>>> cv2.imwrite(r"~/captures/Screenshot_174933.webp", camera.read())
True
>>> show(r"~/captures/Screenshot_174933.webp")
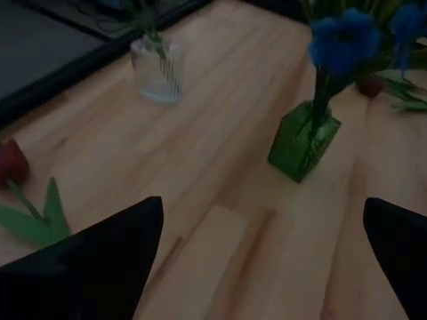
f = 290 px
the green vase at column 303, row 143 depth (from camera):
309 mm.
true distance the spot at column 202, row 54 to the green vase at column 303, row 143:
285 mm.
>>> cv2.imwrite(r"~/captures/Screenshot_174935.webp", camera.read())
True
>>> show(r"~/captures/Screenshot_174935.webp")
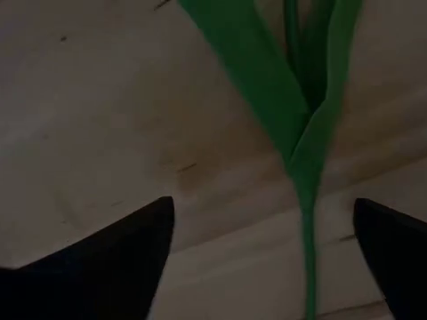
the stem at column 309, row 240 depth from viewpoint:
117 mm.
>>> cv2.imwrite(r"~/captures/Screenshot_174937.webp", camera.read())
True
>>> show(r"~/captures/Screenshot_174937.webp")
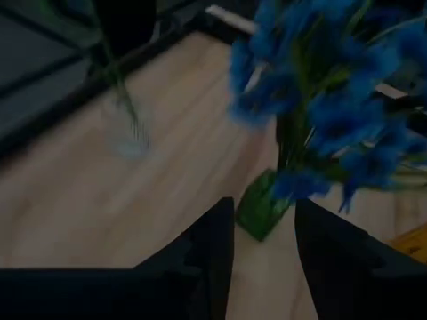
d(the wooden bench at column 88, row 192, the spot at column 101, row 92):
197 mm.
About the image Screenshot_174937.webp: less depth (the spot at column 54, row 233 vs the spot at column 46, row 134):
The spot at column 54, row 233.
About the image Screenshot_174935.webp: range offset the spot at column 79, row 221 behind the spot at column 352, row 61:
44 mm.
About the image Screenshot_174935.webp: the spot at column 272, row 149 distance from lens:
106 mm.
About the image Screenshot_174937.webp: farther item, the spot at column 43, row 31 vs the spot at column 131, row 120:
The spot at column 43, row 31.
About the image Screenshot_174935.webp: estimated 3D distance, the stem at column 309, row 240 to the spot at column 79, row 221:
102 mm.
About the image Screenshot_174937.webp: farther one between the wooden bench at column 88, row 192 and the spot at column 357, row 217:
The spot at column 357, row 217.
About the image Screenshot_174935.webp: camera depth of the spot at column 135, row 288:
78 mm.
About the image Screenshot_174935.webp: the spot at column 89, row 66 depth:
108 mm.
